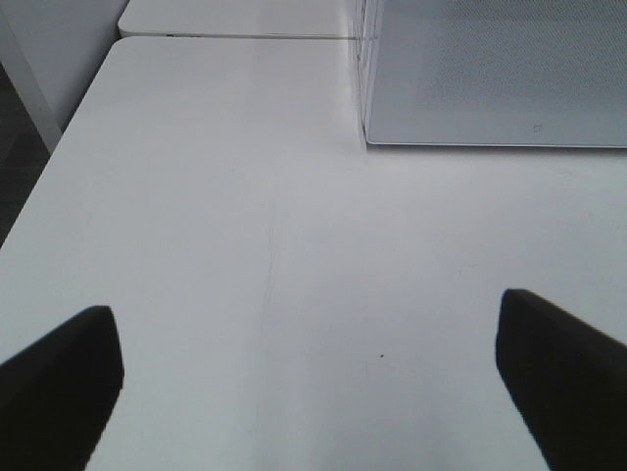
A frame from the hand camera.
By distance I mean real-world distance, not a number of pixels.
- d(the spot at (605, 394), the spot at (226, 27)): 70.1 centimeters
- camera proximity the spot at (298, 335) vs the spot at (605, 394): The spot at (605, 394)
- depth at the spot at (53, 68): 54.7 centimeters
